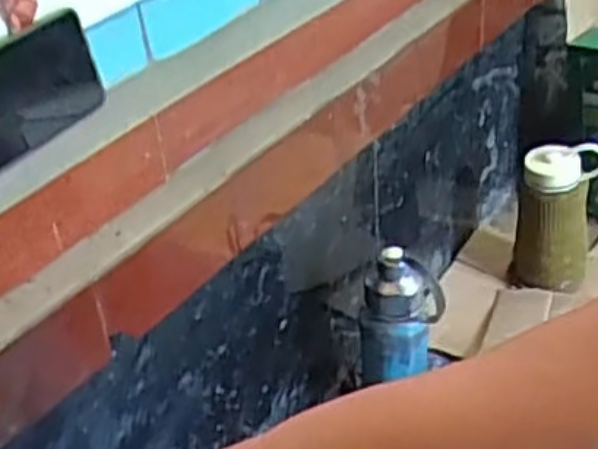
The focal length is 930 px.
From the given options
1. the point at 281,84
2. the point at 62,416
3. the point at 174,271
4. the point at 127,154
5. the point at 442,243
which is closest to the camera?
the point at 127,154

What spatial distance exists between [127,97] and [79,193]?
0.09 metres

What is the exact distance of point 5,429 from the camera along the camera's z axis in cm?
95.1

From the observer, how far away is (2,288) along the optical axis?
60.4cm

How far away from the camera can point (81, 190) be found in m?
0.62

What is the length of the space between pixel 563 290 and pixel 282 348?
42.7cm

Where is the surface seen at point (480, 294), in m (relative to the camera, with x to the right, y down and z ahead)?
(0.231, 0.089, 1.185)

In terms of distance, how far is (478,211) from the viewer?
1283mm

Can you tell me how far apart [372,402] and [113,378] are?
40.2cm

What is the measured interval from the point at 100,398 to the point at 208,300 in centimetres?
12.5

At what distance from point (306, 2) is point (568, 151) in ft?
1.31

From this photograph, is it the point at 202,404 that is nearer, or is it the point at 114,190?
the point at 114,190

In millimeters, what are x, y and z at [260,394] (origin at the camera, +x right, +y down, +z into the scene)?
(-38, 170, 933)

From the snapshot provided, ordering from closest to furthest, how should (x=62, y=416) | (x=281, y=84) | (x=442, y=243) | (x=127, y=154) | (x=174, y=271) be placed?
(x=127, y=154)
(x=62, y=416)
(x=281, y=84)
(x=174, y=271)
(x=442, y=243)

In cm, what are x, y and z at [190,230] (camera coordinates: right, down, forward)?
(-12.3, 0.7, 106.3)

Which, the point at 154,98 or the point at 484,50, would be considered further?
the point at 484,50

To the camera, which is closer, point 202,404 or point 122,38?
point 122,38

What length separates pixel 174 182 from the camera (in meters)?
0.69

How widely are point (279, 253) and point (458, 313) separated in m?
0.36

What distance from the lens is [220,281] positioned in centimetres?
79.2

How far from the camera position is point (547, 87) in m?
1.34

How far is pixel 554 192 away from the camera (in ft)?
3.58

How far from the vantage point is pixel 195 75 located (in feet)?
2.42
